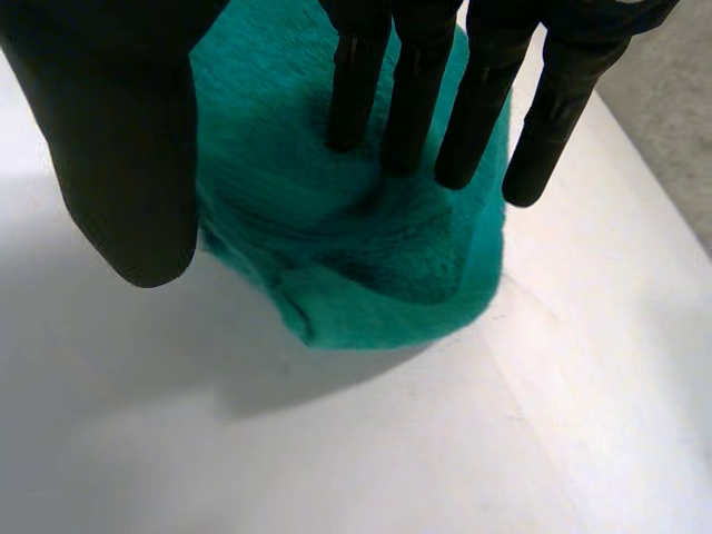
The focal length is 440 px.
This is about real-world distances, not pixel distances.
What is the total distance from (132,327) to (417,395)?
0.341 ft

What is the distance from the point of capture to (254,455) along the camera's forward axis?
135 millimetres

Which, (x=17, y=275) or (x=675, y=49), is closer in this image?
(x=17, y=275)

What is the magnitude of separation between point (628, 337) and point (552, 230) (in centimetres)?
8.6

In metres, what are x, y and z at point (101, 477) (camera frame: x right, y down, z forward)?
(-0.068, 0.058, 0.118)

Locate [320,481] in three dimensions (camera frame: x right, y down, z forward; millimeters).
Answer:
(-10, 71, 142)

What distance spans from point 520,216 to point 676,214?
426 mm

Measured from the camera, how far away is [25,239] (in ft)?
0.420

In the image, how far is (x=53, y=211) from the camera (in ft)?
0.439

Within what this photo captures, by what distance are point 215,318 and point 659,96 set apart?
2.169ft

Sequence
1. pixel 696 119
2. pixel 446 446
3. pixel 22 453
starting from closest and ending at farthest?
pixel 22 453 < pixel 446 446 < pixel 696 119

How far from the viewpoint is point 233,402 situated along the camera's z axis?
5.45 inches

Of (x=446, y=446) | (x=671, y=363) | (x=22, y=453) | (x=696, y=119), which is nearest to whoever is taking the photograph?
(x=22, y=453)

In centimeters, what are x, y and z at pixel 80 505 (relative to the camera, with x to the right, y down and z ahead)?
(-7.1, 6.4, 11.4)

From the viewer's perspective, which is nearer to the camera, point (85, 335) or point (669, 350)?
point (85, 335)

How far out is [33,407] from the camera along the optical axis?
116 millimetres

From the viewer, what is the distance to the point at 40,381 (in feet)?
0.390

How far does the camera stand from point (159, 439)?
12.7 cm

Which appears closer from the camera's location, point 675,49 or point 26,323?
point 26,323

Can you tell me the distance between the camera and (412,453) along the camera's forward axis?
0.524 feet

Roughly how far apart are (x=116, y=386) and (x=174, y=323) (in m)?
0.024

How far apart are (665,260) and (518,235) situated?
0.257 m

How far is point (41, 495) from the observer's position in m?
0.111
